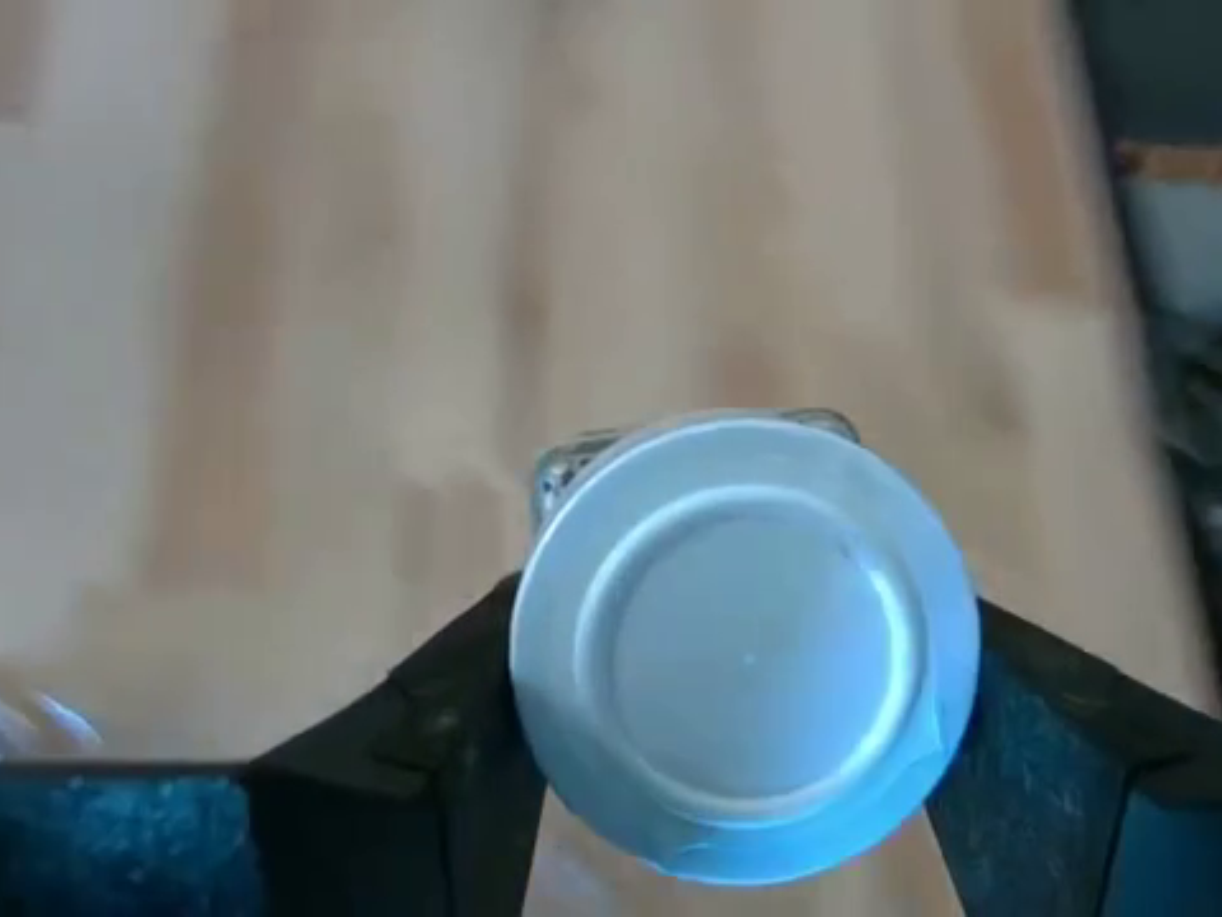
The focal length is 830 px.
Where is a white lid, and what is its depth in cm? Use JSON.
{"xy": [744, 648], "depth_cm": 7.5}
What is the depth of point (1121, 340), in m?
0.316
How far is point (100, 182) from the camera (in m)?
0.274
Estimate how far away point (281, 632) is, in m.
0.244
